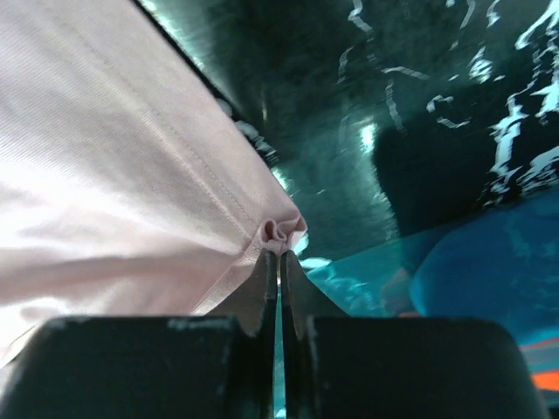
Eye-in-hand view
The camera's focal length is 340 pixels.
In this picture, how far from the camera is the surface at column 339, row 194? (in centimetres) Just the number.
16.9
In this picture, how far from the camera is the surface at column 59, row 159? (in centimetres) Just the number.
12.6
In this picture, how far from the camera is the surface at column 217, row 84? (in centimetres) Just the number.
11.6
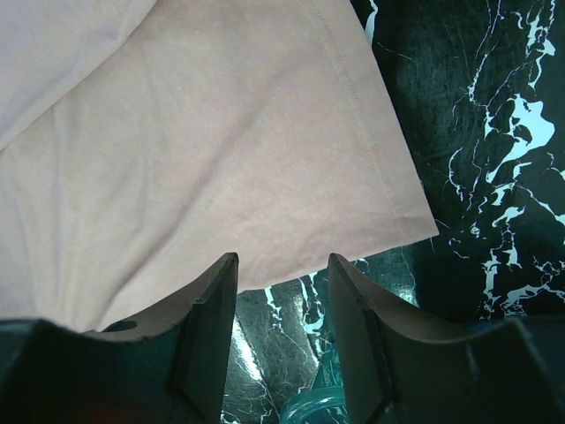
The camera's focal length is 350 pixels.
In this picture, how far from the camera is the surface at column 141, row 262? (in centimetres) Just the number.
33.7
In this picture, how far from the camera is the surface at column 232, row 344? (in centimetres) Just the number.
38.0
In this picture, how far from the camera is the surface at column 166, row 401? (in centimetres) Just the number.
6.5
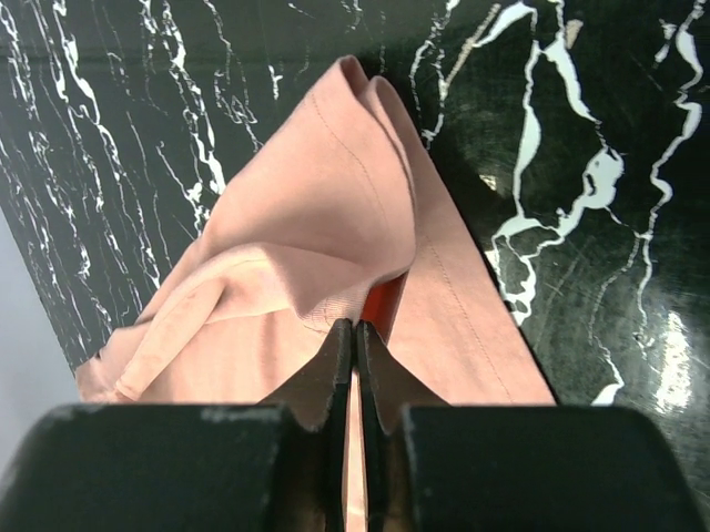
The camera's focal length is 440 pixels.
In this picture, how far from the camera is the surface at column 290, row 333? (in centimetres) Just the number.
29.1
In this picture, how far from the camera is the surface at column 488, row 217? (in centimetres) Just the number.
18.0
In this picture, how far from the camera is the surface at column 536, row 139? (in centimetres) Just the number.
15.8
